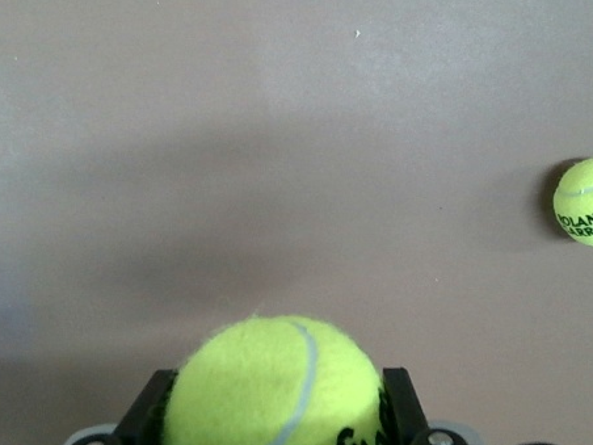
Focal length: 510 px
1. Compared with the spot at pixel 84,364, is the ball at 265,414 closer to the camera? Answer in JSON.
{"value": true}
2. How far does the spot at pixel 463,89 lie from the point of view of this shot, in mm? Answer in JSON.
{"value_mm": 385}
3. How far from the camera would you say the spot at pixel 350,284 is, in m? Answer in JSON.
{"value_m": 0.424}
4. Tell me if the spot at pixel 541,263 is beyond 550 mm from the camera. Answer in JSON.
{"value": false}
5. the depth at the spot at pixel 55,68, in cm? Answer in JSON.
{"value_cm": 39.1}
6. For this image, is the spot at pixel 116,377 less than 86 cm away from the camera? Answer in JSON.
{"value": true}
